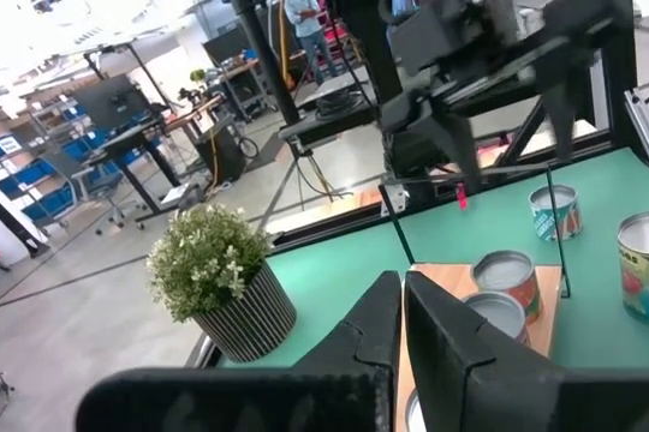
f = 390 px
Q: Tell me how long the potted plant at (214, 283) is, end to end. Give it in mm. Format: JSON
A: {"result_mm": 230}
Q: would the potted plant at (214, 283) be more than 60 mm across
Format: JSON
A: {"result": true}
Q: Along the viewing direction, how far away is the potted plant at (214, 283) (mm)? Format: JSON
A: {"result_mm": 509}
